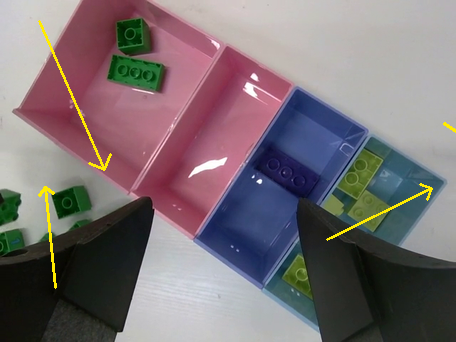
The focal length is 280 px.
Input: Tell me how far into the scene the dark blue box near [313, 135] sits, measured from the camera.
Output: Approximately 12.2 inches.
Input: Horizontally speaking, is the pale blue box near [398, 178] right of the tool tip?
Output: yes
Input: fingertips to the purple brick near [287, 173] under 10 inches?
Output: yes
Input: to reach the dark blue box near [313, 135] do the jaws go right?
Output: yes
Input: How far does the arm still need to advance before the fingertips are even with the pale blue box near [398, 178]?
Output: 4.0 inches ahead.
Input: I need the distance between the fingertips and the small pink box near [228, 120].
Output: That's about 7.4 inches.
